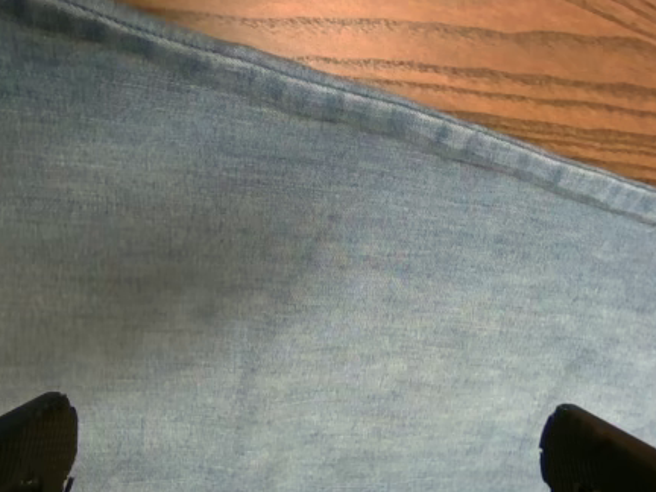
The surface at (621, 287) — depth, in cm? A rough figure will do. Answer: 27 centimeters.
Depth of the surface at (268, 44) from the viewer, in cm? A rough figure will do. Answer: 18 centimeters.
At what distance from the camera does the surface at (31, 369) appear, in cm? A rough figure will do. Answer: 20 centimeters.
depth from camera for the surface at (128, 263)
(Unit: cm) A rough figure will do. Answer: 19 centimeters.
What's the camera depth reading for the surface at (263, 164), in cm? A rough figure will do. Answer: 19 centimeters.
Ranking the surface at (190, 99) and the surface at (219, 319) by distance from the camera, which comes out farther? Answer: The surface at (219, 319).
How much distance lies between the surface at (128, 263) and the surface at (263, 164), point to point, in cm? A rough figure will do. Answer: 7 centimeters.
